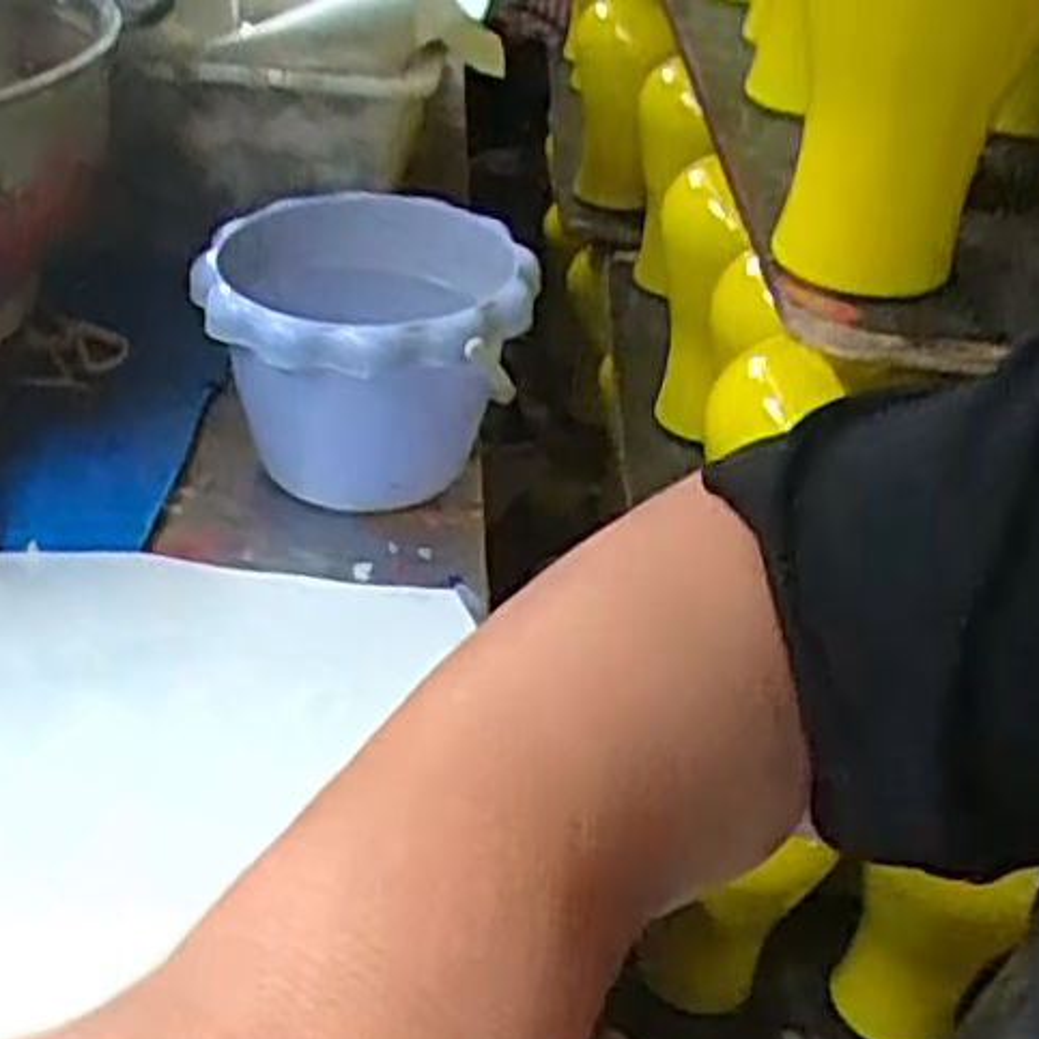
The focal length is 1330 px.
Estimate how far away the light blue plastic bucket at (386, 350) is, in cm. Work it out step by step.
Edges: (188, 292), (539, 292)
True span ≈ 18.2 cm
Span in the image = 539 − 188 = 351 px
Depth = focal length × true span / span in the image = 1330 × 18.2 / 351 = 69.0 cm
